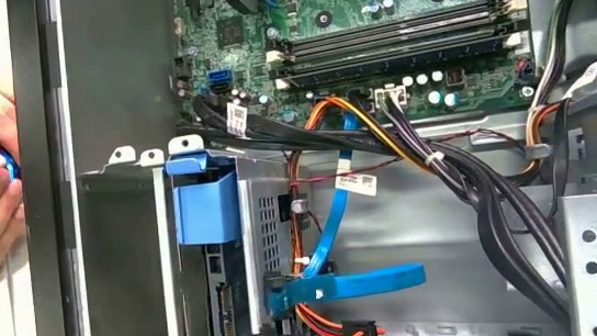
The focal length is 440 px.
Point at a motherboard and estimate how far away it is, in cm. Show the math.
Position in the image: (297, 11)
Edge pixels: (175, 21), (529, 21)
Apparent size = 529 - 175 = 354 px
Actual size ~ 24.4 cm
Distance from the camera = focal length * actual size / apparent size = 440 * 24.4 / 354 = 30.3 cm
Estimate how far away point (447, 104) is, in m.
0.278
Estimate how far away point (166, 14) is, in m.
0.344
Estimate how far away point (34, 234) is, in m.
0.205
